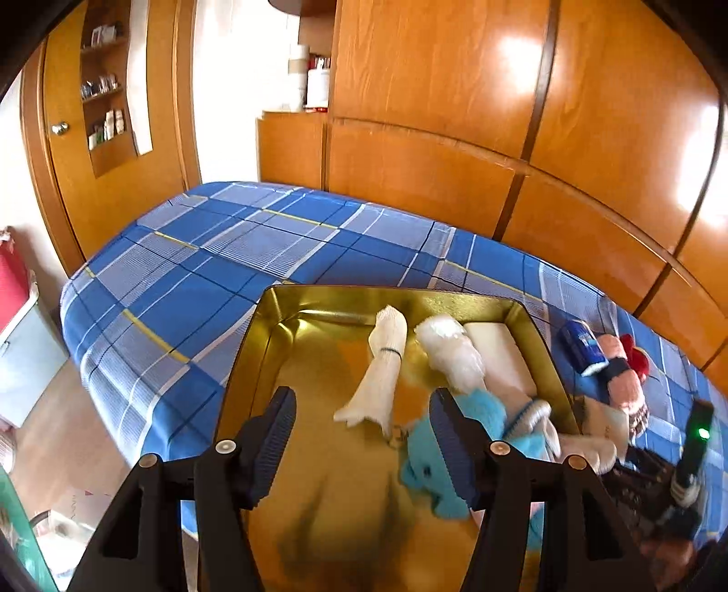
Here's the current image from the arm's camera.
Tell me if the surface at (345, 118) is nearer to the camera than 300 mm. Reply YES or NO.
NO
How far is the surface at (374, 249) from me, looking through this camera? Report lengths in mm. Just the number.
404
closest to cam between the surface at (410, 162) and the surface at (475, 395)?
surface at (475, 395)
Depth reading at the surface at (274, 354)? Report lengths in mm. Just the number.
263
what is distance between the surface at (345, 118) and the surface at (432, 340)
Report lengths in mm. Just the number.
477
Guess how far the surface at (429, 185) is from the lens. Report lengths in mm. Just the number.
476
